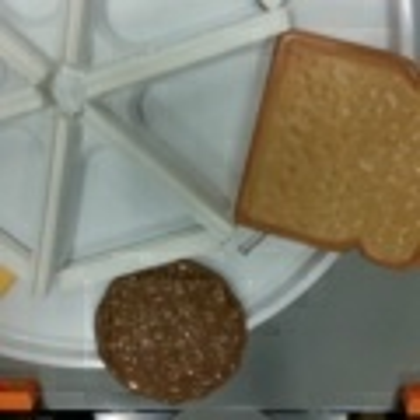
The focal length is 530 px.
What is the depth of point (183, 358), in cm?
25.6
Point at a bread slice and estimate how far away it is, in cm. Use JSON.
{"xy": [337, 148], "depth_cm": 21.0}
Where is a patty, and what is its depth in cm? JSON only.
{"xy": [169, 330], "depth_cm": 25.4}
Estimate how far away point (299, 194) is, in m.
0.220
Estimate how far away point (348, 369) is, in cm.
37.9
